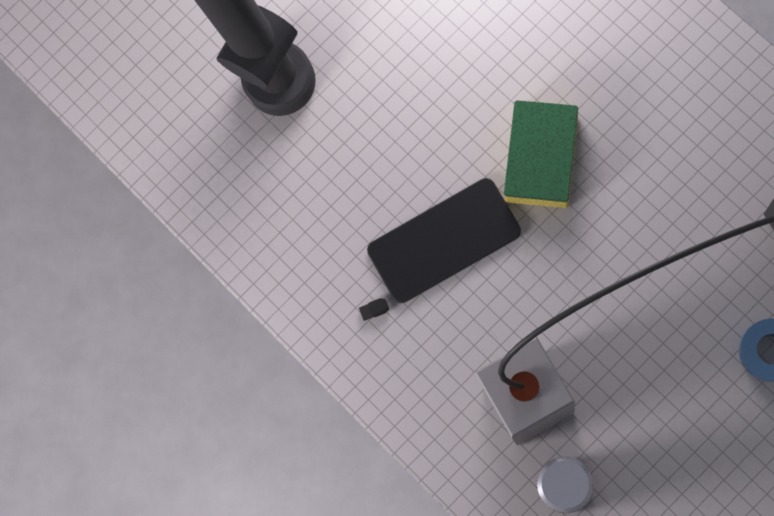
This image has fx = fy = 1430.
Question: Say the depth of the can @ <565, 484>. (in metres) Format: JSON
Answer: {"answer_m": 1.36}

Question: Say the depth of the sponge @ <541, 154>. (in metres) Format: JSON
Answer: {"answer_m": 1.52}

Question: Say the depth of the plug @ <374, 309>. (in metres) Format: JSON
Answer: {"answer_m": 1.54}

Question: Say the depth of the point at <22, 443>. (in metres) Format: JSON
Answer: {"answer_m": 2.46}

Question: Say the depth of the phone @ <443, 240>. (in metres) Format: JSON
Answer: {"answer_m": 1.55}

